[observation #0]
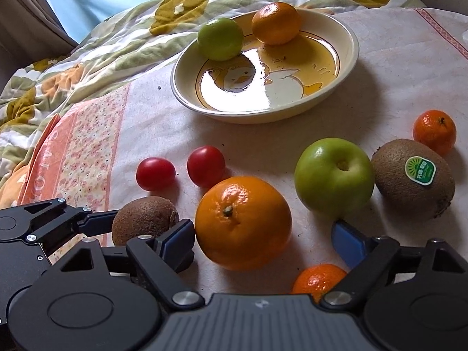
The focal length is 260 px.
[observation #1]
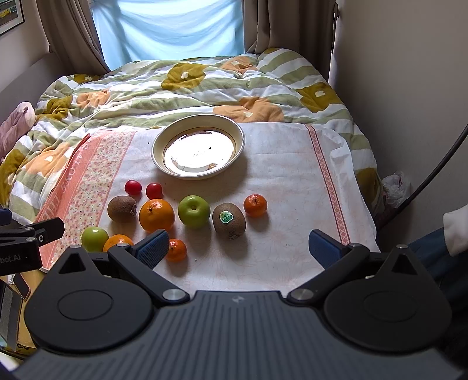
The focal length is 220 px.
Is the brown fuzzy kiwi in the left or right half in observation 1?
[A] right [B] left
[B] left

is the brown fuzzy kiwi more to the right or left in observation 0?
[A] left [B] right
[B] right

